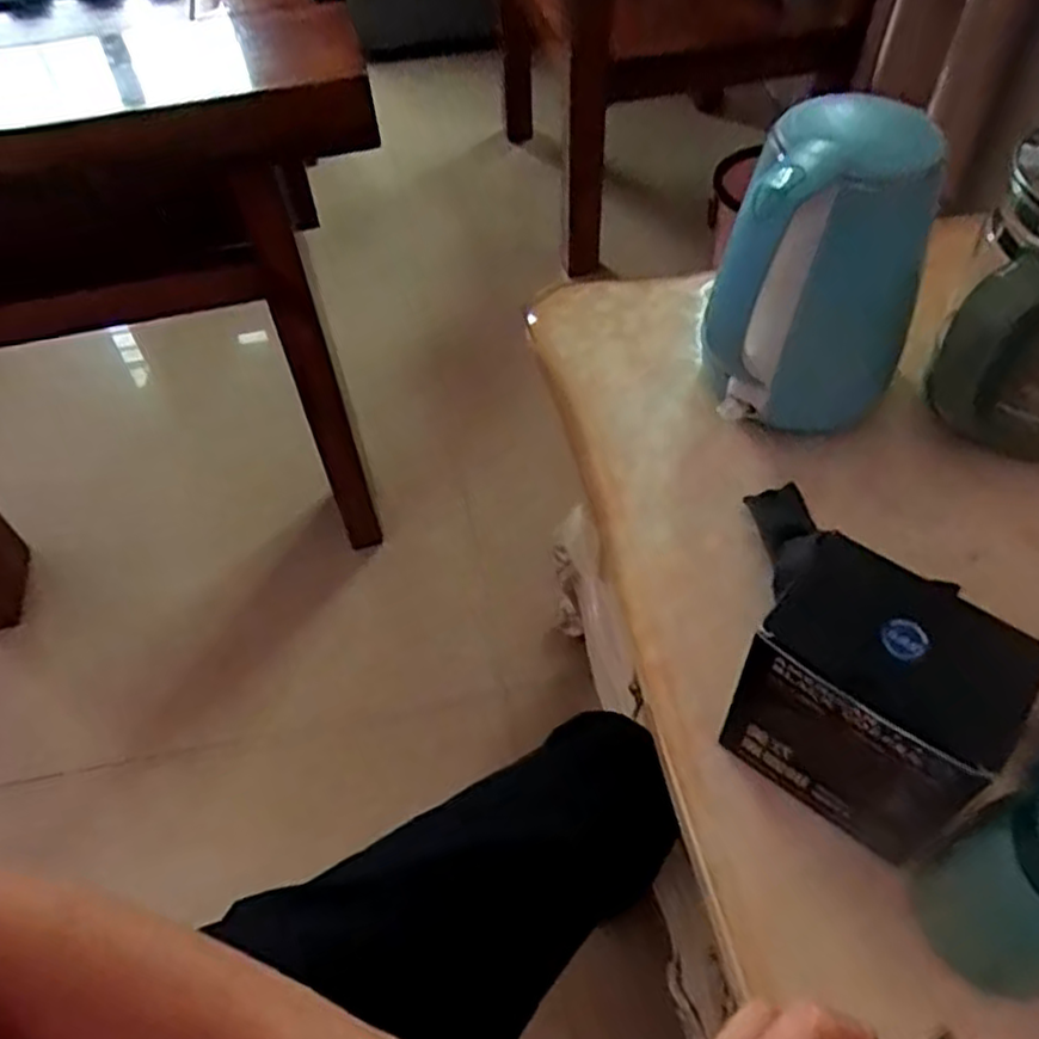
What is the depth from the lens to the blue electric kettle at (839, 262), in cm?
58.5
